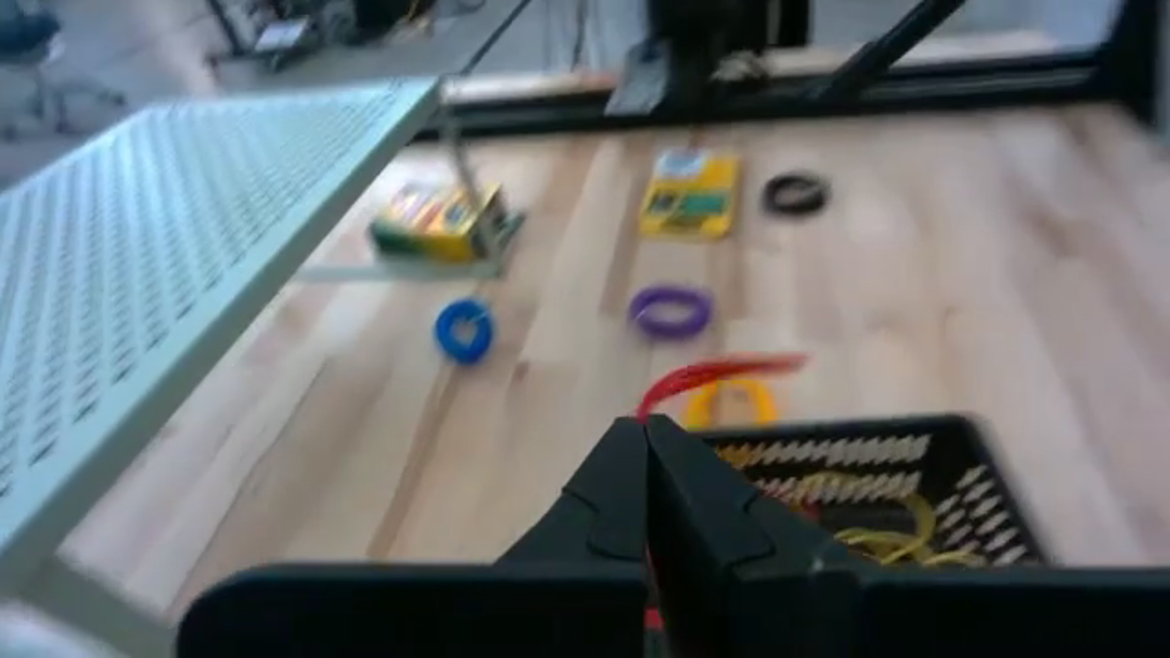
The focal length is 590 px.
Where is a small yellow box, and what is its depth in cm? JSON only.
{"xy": [688, 203], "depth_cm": 49.2}
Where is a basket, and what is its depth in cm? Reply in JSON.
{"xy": [920, 456], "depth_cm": 26.1}
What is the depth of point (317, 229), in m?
0.268
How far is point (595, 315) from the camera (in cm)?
42.1
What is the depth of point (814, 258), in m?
0.428
